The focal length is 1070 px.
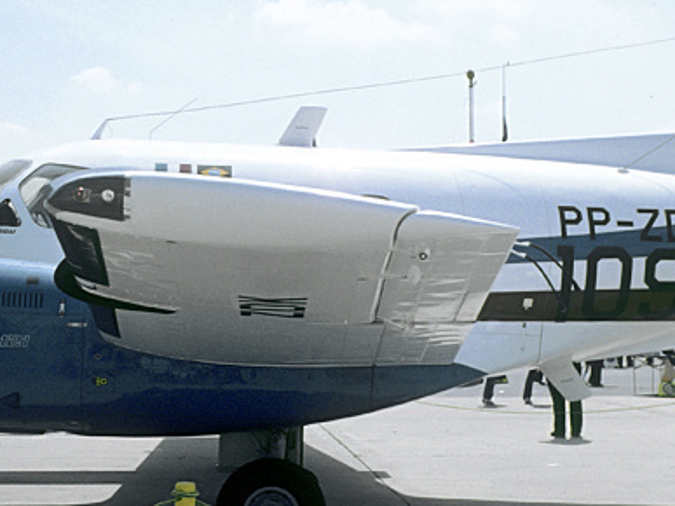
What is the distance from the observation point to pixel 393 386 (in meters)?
7.52

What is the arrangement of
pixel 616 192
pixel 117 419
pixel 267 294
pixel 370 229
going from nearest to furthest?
pixel 370 229, pixel 267 294, pixel 117 419, pixel 616 192

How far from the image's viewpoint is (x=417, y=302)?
6481mm

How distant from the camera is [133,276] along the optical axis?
6.31m

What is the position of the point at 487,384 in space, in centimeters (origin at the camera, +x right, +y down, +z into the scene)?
(322, 283, 2267)

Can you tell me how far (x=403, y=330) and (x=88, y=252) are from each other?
2070 mm

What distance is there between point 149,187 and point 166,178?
0.30ft

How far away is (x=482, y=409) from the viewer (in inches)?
825

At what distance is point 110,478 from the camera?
1146 cm

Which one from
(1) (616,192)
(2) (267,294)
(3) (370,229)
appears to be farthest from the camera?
(1) (616,192)

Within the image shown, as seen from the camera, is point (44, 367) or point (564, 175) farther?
point (564, 175)

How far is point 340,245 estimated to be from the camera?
5.27 meters

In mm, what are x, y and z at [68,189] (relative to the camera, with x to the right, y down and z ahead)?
(-1238, -284, 5165)

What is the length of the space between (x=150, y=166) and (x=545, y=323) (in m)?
3.52

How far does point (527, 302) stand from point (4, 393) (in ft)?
14.0

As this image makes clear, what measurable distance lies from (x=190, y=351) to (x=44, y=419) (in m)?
1.13

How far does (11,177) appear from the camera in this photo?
8.49m

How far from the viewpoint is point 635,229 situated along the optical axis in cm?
929

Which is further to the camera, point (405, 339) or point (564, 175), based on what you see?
point (564, 175)

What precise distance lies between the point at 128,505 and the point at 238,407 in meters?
2.94

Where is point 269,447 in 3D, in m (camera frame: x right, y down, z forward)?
(-0.50, 1.45, 7.92)

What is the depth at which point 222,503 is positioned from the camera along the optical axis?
7.39 m
